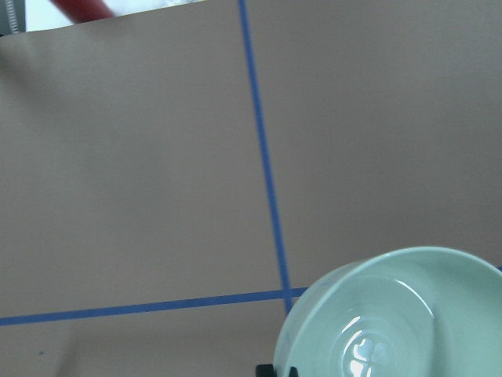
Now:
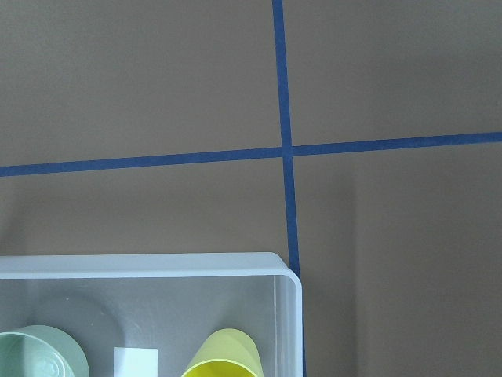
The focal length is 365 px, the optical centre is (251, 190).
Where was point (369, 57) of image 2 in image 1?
[348, 214]
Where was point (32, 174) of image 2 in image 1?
[83, 318]
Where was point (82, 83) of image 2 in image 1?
[123, 243]
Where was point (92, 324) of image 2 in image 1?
out of view
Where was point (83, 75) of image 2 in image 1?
[124, 237]
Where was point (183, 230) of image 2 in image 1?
[203, 363]
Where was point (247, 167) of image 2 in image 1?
[254, 308]
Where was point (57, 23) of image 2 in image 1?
[105, 198]
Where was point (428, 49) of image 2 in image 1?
[396, 205]
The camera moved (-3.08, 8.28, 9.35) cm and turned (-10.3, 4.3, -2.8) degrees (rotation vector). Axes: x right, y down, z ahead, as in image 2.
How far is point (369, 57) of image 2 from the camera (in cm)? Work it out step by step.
Match in image 1: (348, 214)
Lens distortion: small
Without the rotation = (348, 214) rotated by (10.3, -4.3, 2.8) degrees = (320, 152)
Shift in y = 152 − 57 = 95 px
Pixels from centre = 152 − 190 = -38 px
Depth = (focal length × move down − pixels from centre × move ahead) ÷ shift = (365 × 8.28 − (-38) × 9.35) ÷ 95 = (3022.2 − (-355.3)) ÷ 95 = 3377.5 ÷ 95 = 35.6 cm
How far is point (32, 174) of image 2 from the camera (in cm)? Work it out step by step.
Match in image 1: (83, 318)
Lens distortion: small
Without the rotation = (83, 318) rotated by (10.3, -4.3, 2.8) degrees = (52, 243)
Shift in y = 243 − 174 = 69 px
Pixels from centre = 243 − 190 = 53 px
Depth = (focal length × move down − pixels from centre × move ahead) ÷ shift = (365 × 8.28 − 53 × 9.35) ÷ 69 = (3022.2 − 495.55) ÷ 69 = 2526.65 ÷ 69 = 36.6 cm
